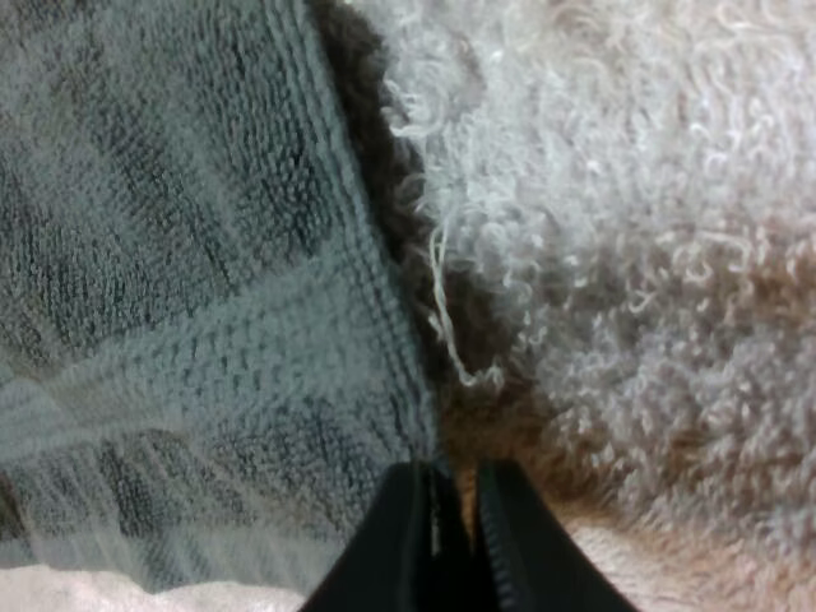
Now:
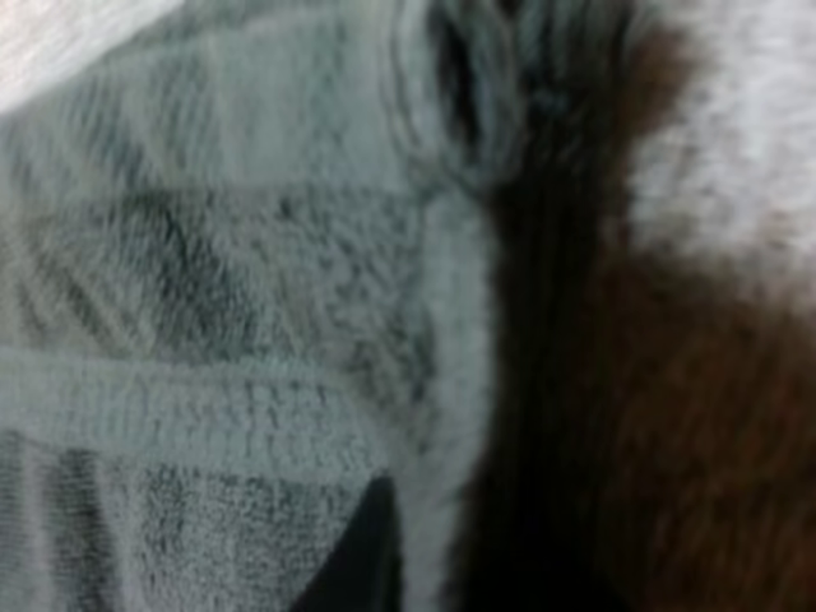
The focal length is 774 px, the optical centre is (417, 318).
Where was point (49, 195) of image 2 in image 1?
out of view
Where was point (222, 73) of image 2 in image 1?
out of view
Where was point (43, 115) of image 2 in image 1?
out of view
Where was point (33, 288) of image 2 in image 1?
out of view
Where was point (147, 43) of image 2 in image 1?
out of view
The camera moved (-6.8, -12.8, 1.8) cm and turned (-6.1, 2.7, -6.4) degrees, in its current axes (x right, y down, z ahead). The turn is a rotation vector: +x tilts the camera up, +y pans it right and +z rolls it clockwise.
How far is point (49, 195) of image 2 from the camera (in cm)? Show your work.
Match in image 1: out of view, so can't triangulate
Depth by eye ~ 18.1 cm
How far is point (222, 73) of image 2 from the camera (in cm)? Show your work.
Match in image 1: out of view, so can't triangulate
Depth by eye ~ 13.8 cm
